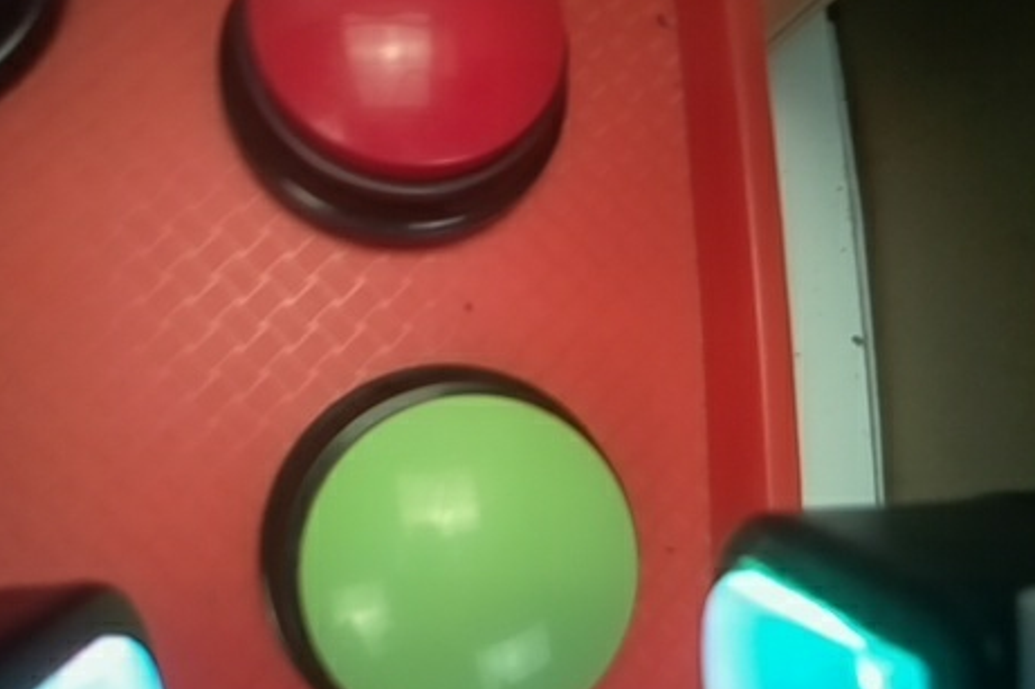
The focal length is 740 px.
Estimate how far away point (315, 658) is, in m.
0.142
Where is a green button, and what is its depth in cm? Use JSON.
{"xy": [463, 566], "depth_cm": 14.5}
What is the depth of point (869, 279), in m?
0.212
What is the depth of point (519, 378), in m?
0.186
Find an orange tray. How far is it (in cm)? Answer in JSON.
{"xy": [674, 241], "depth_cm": 19.8}
